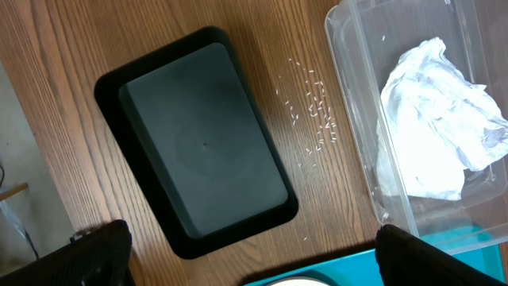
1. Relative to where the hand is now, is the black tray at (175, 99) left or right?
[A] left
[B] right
[A] left
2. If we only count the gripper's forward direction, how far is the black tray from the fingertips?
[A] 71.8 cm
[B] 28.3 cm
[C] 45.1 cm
[B] 28.3 cm
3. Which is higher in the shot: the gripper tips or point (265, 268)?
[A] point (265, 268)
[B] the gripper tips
[B] the gripper tips
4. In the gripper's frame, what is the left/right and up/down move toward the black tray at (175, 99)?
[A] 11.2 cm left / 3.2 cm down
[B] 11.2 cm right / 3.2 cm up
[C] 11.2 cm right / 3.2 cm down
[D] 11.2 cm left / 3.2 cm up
[A] 11.2 cm left / 3.2 cm down
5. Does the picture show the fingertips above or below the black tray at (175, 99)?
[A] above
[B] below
[B] below
